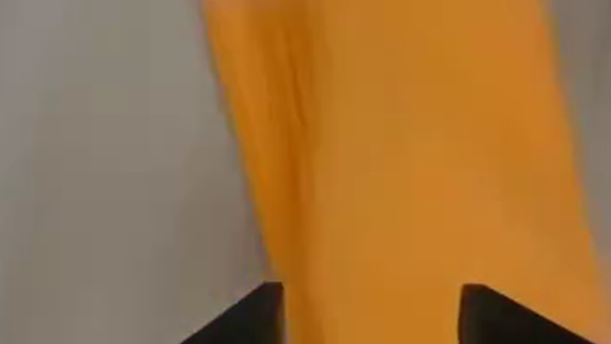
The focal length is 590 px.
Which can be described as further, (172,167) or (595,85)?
(595,85)

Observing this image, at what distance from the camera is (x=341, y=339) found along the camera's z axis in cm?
23.9

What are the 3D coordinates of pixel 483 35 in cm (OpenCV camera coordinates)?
(7.6, -5.8, 25.3)

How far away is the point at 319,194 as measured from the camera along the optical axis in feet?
0.775

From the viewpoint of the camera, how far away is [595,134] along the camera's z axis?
0.889 ft

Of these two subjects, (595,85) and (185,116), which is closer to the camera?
(185,116)

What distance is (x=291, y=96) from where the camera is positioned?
0.233m

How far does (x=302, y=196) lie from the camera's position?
0.234 m

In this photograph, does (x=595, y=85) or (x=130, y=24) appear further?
(x=595, y=85)

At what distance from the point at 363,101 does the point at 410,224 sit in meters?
0.054

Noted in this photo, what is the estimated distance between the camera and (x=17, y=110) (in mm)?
214

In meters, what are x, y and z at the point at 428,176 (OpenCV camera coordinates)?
(0.052, 0.002, 0.247)

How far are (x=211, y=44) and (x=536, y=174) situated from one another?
0.150 meters

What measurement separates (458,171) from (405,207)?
0.029 meters

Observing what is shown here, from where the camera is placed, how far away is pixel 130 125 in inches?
8.78

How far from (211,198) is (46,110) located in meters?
0.066

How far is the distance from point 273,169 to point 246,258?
3.7 centimetres

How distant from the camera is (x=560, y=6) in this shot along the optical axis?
0.871 ft

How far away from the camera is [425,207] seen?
0.811 feet

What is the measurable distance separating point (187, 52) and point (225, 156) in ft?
0.135

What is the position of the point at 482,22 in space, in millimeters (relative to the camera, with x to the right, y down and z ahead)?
(75, -63, 252)
